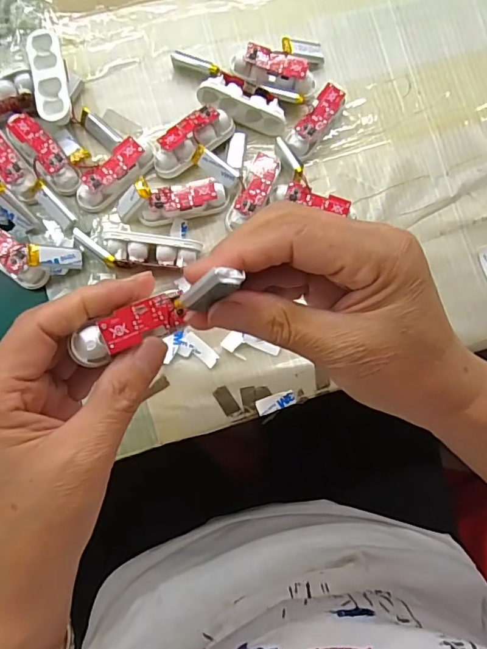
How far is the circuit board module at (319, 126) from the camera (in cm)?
33.4
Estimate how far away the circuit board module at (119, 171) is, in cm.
31.6
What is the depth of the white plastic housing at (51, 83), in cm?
30.9
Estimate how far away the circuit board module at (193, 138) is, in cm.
32.2
